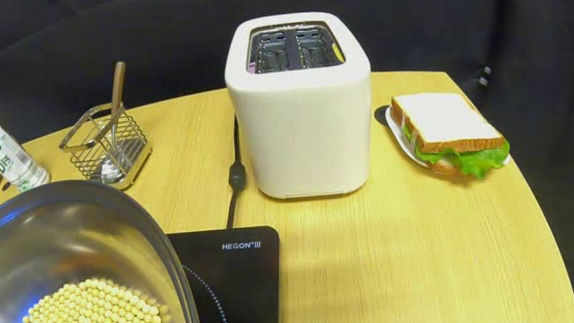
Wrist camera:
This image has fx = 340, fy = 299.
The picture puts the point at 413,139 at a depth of 37.4 cm.
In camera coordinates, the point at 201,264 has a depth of 26.9 cm.
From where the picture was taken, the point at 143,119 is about 58.3 cm away.
